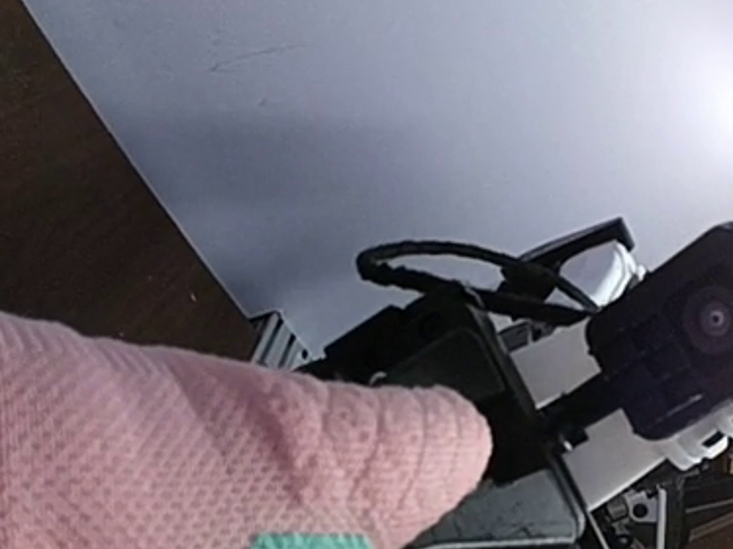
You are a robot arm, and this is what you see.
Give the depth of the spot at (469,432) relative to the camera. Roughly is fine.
4 inches
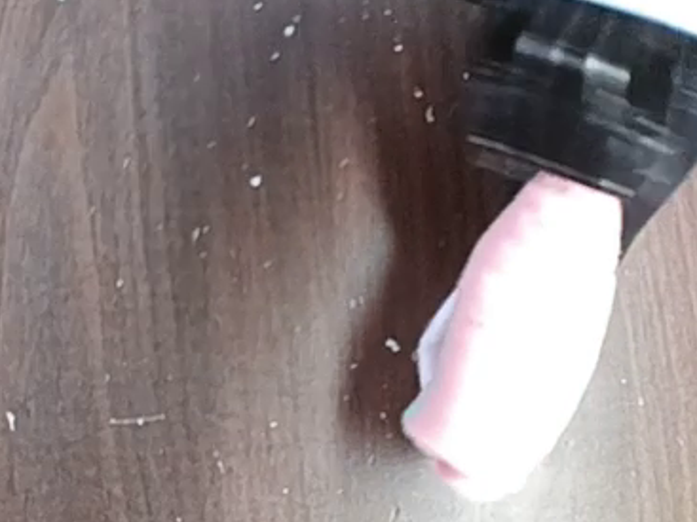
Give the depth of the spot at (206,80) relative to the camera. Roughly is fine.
9 inches
